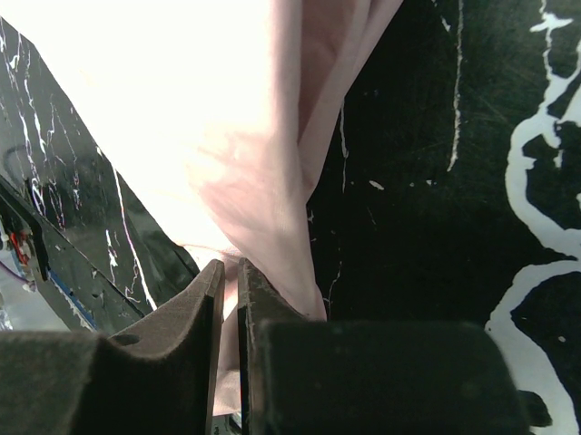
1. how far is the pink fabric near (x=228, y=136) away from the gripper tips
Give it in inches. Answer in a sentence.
The gap from the gripper tips to the pink fabric near (x=228, y=136) is around 2.0 inches.
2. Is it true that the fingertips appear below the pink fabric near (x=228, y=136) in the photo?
Yes.
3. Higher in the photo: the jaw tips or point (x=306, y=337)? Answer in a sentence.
In the photo, the jaw tips appear higher than point (x=306, y=337).
